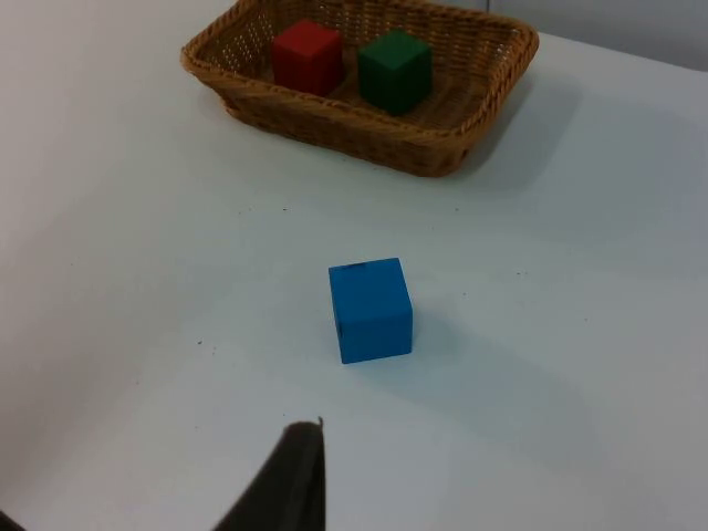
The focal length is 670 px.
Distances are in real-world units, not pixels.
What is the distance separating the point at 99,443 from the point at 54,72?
0.473 metres

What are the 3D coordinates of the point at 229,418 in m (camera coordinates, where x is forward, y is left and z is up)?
(0.445, 0.081, -0.088)

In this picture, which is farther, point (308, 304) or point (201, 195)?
point (201, 195)

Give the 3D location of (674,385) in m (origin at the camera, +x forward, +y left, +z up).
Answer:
(0.442, -0.209, -0.066)

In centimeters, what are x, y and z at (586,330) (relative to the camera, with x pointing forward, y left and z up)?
(47.4, -16.4, -3.2)

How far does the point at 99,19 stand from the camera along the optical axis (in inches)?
31.86

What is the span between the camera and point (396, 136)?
0.538 m

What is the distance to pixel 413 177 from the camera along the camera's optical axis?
0.592 metres

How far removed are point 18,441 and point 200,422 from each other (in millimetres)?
119

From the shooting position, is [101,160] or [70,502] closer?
[70,502]

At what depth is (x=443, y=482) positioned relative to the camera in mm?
407

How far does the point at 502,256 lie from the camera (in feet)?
1.722

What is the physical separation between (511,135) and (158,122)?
340 mm

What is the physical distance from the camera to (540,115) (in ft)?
2.098

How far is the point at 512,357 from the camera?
463mm

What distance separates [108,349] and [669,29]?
0.618 meters

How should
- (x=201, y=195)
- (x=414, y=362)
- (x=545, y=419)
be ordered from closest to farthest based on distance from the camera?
(x=545, y=419), (x=414, y=362), (x=201, y=195)

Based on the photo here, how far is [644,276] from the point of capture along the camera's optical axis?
504mm

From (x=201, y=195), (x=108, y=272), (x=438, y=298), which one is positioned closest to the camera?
(x=438, y=298)

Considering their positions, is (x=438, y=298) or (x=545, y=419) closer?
(x=545, y=419)

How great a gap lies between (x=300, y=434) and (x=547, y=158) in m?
0.538

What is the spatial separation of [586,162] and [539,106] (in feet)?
0.291

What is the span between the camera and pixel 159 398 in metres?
0.458
